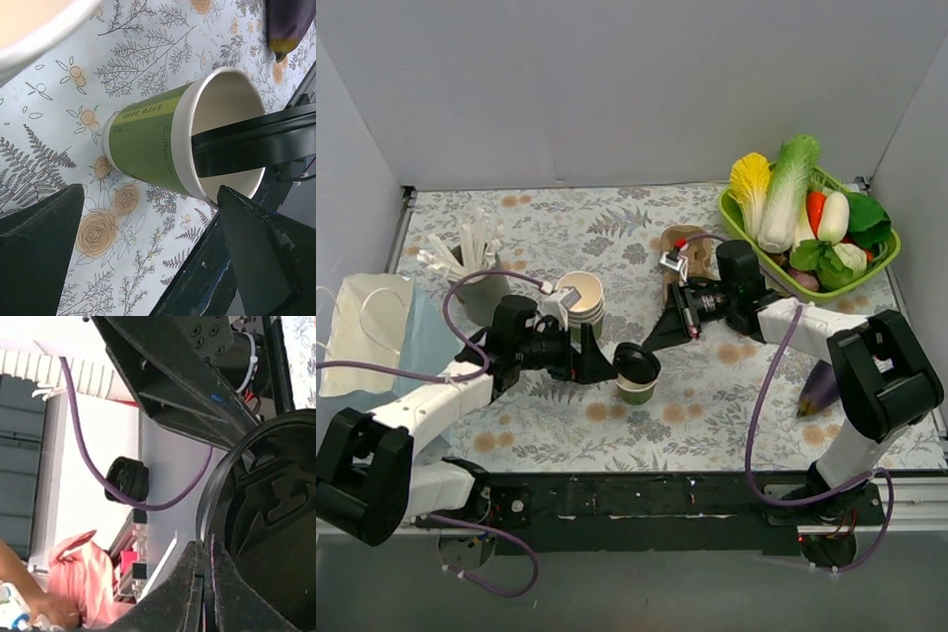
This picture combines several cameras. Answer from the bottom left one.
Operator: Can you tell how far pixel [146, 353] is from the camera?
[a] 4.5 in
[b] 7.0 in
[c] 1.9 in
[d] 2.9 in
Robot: [b] 7.0 in
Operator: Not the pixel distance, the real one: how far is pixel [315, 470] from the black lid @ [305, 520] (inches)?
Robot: 0.7 in
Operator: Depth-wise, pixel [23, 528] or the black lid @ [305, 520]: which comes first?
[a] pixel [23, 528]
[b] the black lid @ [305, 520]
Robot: [b] the black lid @ [305, 520]
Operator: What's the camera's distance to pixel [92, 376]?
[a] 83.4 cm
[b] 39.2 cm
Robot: [a] 83.4 cm
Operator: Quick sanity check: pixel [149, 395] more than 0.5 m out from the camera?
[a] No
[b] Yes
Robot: [a] No
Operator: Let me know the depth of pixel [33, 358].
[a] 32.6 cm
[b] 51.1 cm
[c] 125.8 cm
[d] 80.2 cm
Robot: [d] 80.2 cm
